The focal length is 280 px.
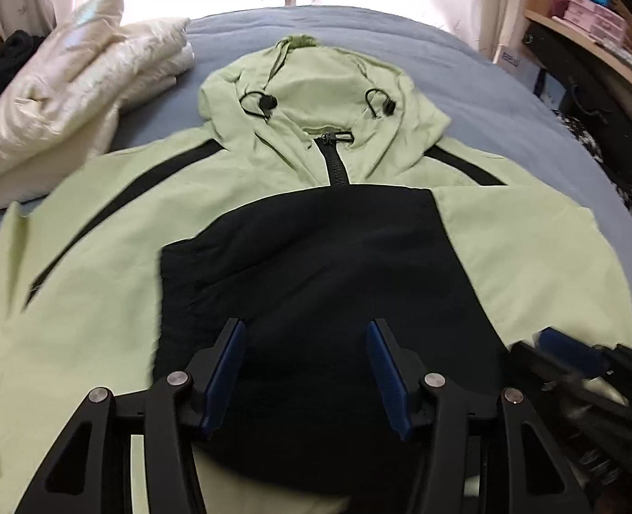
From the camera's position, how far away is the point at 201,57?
34.6 centimetres

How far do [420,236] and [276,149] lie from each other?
12.4cm

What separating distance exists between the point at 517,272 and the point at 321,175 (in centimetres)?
16.5

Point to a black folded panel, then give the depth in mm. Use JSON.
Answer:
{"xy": [327, 265], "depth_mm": 154}

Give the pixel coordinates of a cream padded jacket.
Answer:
[76,95]

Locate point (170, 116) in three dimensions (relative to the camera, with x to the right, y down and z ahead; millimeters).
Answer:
(-157, -154, 249)

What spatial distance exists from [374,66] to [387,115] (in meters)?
0.125

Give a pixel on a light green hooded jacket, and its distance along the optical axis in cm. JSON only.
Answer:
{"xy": [89, 237], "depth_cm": 14.5}

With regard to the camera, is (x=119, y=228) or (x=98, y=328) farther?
(x=119, y=228)

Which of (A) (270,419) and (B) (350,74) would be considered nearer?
(A) (270,419)

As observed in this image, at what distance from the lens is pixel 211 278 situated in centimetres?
14.5

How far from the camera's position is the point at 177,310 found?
133 millimetres

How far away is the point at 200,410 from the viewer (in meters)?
0.066

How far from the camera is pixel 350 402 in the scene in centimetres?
11.6

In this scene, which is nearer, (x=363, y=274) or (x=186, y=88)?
(x=363, y=274)

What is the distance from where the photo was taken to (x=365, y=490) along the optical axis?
0.308 ft

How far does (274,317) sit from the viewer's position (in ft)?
0.444

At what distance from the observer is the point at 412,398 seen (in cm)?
7.1

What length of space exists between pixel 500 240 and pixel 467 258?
0.042 metres

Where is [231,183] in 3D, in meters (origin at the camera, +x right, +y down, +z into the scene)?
(-0.058, -0.051, 0.183)

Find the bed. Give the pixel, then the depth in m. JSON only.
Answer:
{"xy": [395, 36], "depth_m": 0.478}
